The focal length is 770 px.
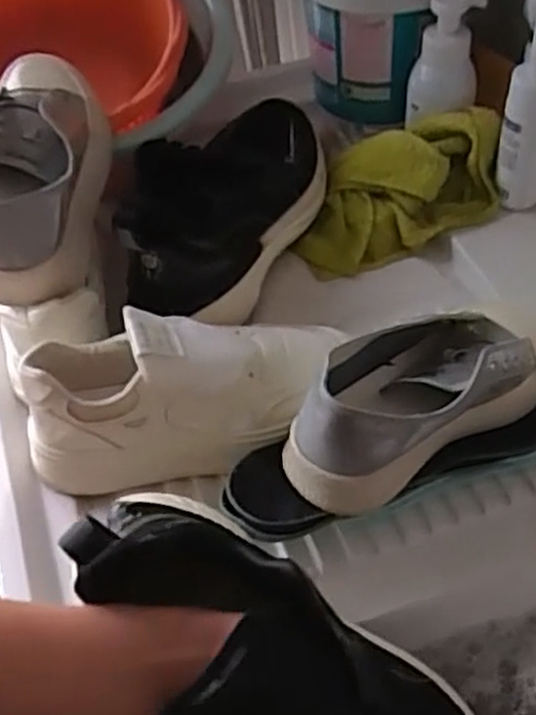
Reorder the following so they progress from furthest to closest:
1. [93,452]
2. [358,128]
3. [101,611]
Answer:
[358,128] > [93,452] > [101,611]

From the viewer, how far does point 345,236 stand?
30.82 inches

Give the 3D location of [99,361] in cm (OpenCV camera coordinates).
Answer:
(-12.4, 0.4, 58.1)

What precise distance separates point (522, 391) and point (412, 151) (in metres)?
0.316

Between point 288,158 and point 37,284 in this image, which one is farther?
point 288,158

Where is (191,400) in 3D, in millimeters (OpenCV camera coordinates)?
(-54, 31, 554)

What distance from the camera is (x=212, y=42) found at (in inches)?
31.98

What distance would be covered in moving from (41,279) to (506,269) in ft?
1.385

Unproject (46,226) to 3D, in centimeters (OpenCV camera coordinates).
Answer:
(-16.4, -9.7, 59.5)

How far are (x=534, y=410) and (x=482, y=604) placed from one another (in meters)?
0.153

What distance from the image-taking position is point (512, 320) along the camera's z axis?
0.598 metres

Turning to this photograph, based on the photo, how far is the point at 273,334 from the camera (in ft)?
1.972

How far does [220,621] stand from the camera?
0.410m

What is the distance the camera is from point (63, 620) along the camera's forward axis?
38.9 centimetres

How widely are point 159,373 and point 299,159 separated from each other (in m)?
0.330

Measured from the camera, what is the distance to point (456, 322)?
1.946 ft

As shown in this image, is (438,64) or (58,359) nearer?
(58,359)

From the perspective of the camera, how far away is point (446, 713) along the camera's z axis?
42.6 cm

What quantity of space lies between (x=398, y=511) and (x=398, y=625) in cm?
8.2

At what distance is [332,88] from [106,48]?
9.90 inches

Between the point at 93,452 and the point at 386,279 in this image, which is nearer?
the point at 93,452

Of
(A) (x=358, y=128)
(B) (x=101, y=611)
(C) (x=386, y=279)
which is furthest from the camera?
(A) (x=358, y=128)

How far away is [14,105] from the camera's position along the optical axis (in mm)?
677
